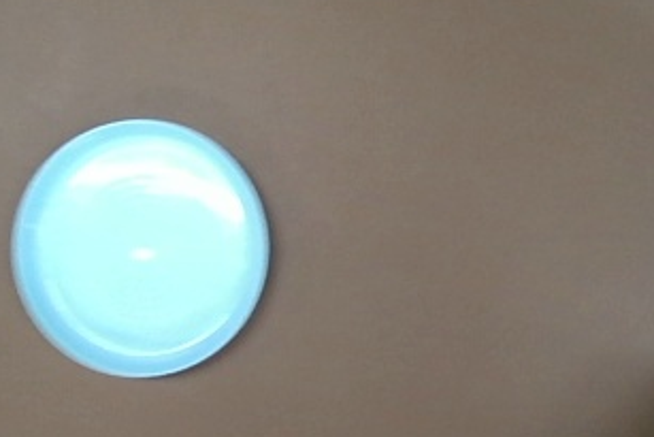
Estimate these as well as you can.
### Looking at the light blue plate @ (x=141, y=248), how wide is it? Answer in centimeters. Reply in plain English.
roughly 18.6 centimeters

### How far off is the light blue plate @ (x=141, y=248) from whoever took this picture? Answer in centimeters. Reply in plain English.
I'd say 60.4 centimeters.

